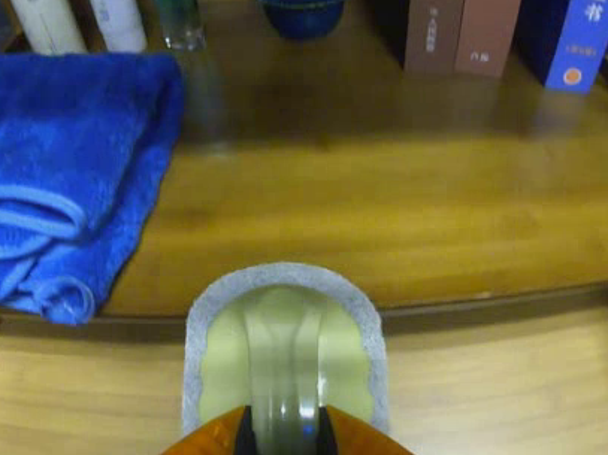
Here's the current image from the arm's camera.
> Of the two, the wooden drawer @ (520, 400) and the spot at (70, 228), which one is farther back?
The wooden drawer @ (520, 400).
> What's the spatial distance between the spot at (70, 228) and the folded blue towel @ (11, 172)? Round it.
~5 centimetres.
> what depth is the countertop @ (401, 193) at
Round it.
~26 centimetres.
> Which has the larger depth value, the spot at (457, 97) or the folded blue towel @ (11, 172)?
The spot at (457, 97).
